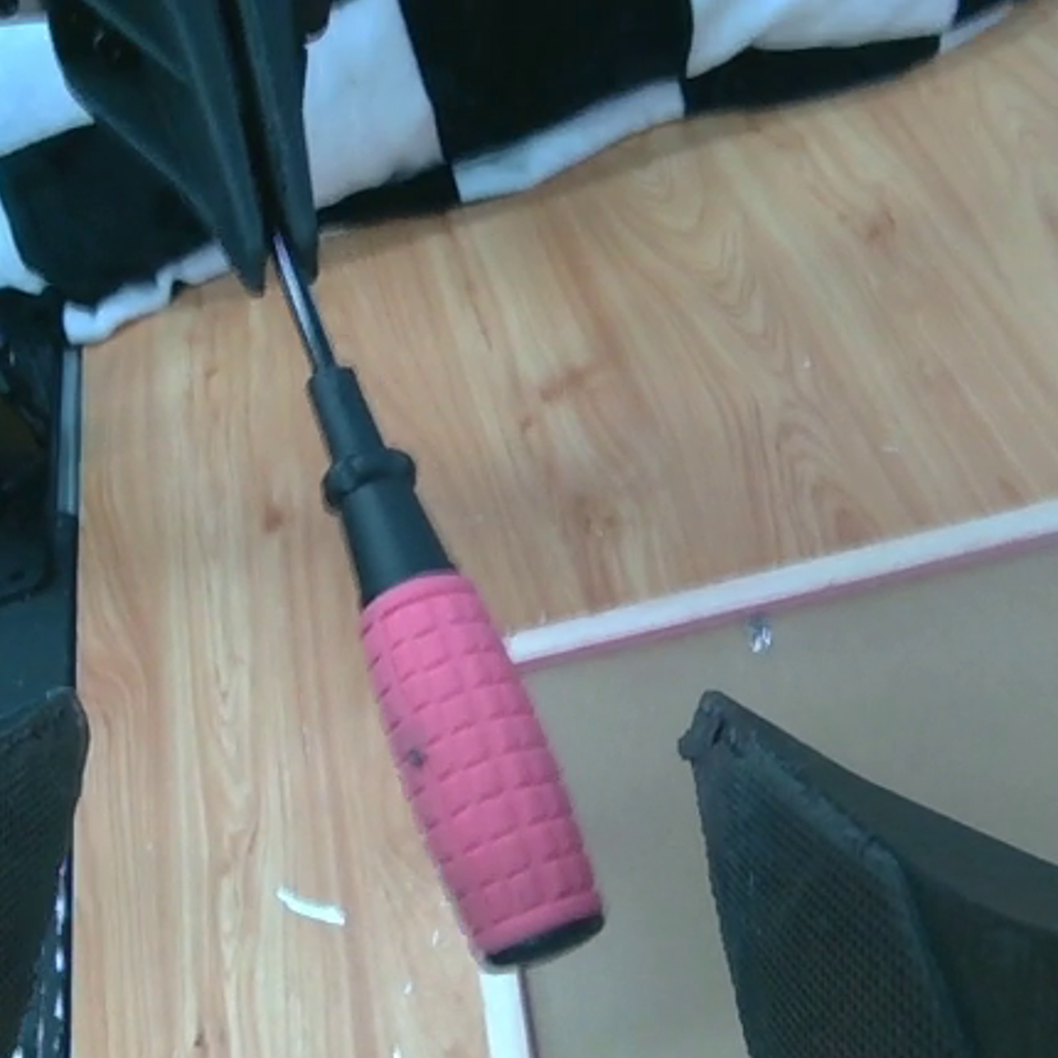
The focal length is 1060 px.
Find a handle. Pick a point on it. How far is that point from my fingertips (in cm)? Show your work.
Where the fingertips would meet: pixel (385, 714), depth ≈ 14.9 cm
Handle: pixel (478, 766), depth ≈ 14.0 cm
Forward = object depth - fingertip depth = 14.0 - 14.9 = -0.9 cm
Right of the fingertips ≈ 1.3 cm
Down from the fingertips ≈ 0.6 cm
Total distance = sqrt(forward^2 + right^2 + down^2) = sqrt((-0.9)^2 + 1.3^2 + 0.6^2) = 1.7 cm
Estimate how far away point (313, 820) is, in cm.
45.8
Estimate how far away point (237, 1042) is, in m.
0.415
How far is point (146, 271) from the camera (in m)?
0.668
